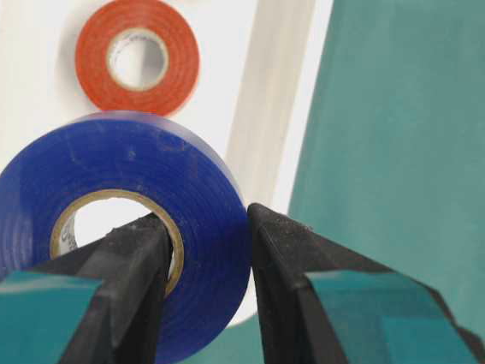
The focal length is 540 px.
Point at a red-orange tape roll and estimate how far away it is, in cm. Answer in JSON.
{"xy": [122, 21], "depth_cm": 32.7}
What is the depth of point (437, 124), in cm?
34.6
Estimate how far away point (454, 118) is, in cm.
34.6
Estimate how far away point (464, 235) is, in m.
0.35
